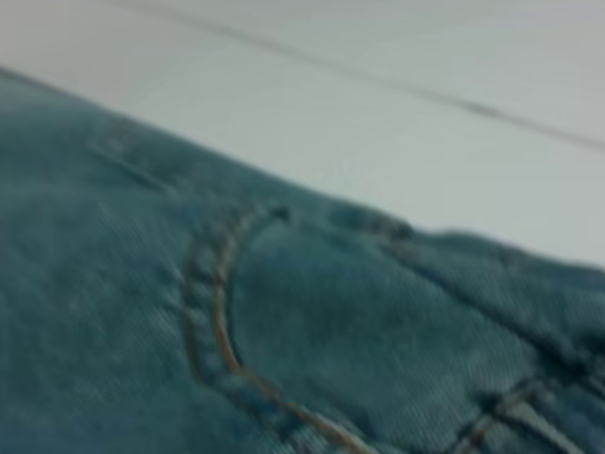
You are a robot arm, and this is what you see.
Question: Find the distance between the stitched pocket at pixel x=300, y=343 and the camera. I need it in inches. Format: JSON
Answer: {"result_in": 10.5}

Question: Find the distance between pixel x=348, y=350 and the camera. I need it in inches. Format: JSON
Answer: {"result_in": 10.4}

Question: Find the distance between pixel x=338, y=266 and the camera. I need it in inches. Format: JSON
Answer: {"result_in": 11.1}

